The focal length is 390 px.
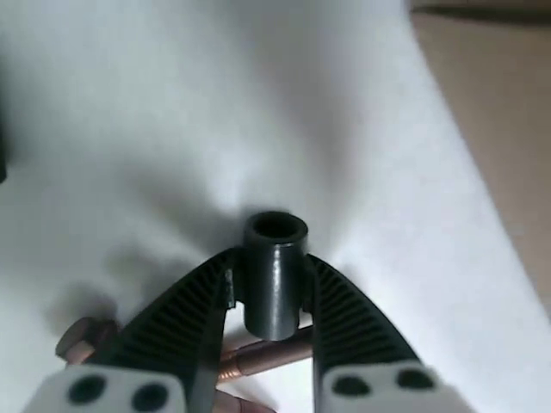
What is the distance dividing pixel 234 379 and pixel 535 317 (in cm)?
10.7

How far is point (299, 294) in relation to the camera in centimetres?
12.3

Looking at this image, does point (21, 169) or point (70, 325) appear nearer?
point (21, 169)

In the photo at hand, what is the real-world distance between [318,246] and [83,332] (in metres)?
0.080

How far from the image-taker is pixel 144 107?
97 mm

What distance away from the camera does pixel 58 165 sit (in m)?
0.105

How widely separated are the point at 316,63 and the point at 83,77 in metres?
0.056

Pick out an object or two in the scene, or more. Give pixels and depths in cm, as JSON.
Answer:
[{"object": "black sleeve", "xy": [275, 280], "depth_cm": 11.6}]

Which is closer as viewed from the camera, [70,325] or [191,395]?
[191,395]

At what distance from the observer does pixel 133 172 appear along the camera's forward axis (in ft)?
0.348

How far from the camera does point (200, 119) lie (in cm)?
9.9

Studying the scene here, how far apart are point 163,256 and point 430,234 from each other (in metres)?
0.081

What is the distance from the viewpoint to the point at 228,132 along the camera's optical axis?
101 millimetres

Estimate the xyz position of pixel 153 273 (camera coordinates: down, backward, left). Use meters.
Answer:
(0.021, -0.123, 0.041)

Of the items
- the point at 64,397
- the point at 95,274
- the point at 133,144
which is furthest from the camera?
the point at 95,274

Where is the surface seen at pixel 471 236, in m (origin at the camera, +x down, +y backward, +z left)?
(0.009, -0.116, -0.056)

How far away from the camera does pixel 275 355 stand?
0.449ft

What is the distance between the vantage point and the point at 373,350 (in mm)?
92
